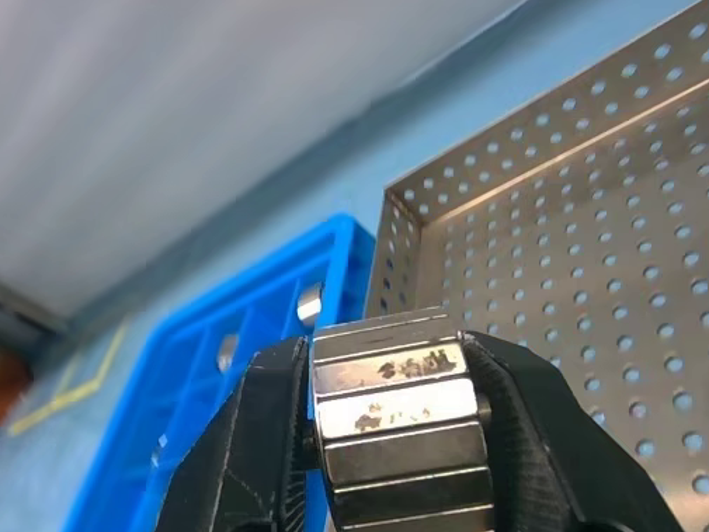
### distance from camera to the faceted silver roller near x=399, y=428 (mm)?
About 76 mm from the camera.

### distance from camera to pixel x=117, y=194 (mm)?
About 804 mm from the camera.

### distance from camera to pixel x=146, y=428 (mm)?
About 434 mm from the camera.

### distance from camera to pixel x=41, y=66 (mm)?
About 649 mm from the camera.

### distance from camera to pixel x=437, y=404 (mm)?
About 78 mm from the camera.

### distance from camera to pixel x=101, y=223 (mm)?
About 854 mm from the camera.

